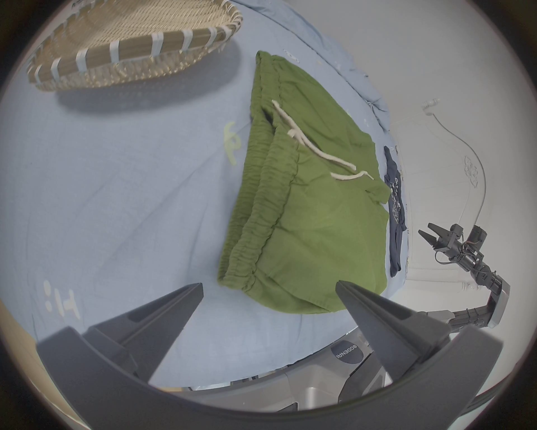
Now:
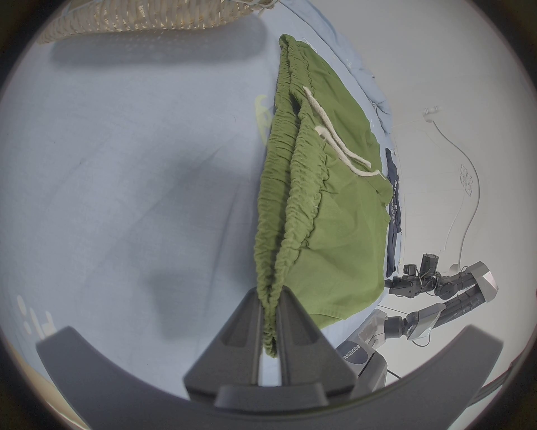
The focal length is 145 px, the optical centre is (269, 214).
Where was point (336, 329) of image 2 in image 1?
[324, 327]
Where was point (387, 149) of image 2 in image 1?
[385, 147]
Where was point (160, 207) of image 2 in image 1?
[154, 215]
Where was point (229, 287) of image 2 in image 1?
[204, 274]
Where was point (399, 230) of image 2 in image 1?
[405, 228]
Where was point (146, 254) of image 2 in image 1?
[145, 246]
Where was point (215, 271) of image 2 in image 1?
[193, 261]
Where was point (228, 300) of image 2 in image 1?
[203, 284]
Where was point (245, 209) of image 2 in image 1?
[216, 214]
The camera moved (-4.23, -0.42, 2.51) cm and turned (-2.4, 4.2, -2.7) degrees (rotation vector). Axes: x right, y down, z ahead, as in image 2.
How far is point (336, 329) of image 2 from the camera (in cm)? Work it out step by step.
Match in image 1: (324, 327)
Lens distortion: too large to triangulate
Depth ≈ 19.0 cm
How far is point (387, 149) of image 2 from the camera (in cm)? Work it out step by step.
Match in image 1: (385, 147)
Lens distortion: too large to triangulate
Depth ≈ 58.7 cm
